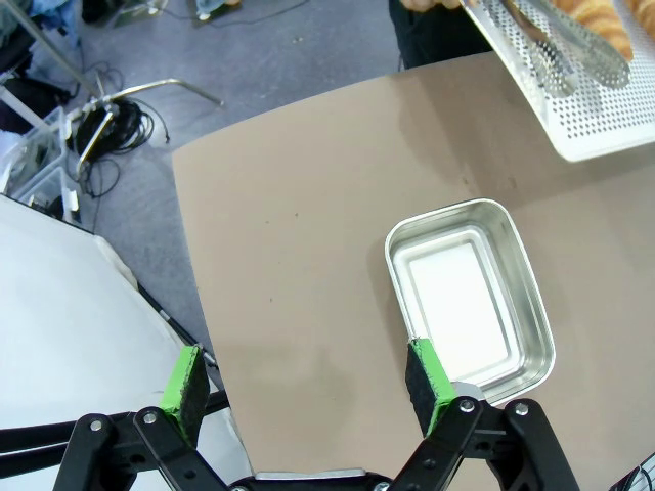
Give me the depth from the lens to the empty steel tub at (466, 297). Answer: The empty steel tub at (466, 297) sits about 14.3 inches away.
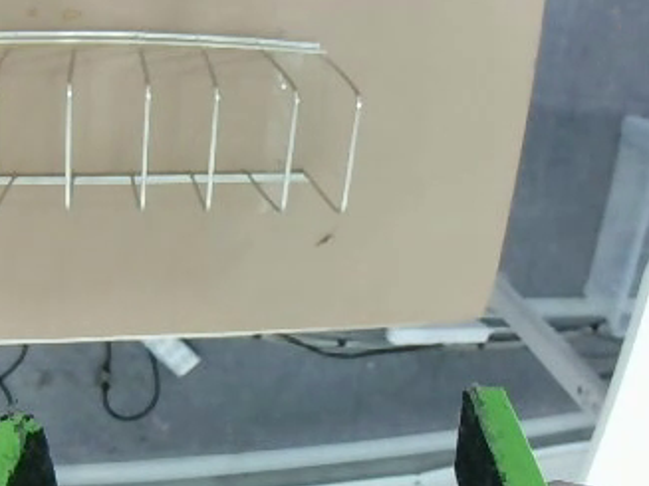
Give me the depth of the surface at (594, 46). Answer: The surface at (594, 46) sits about 58.3 inches away.
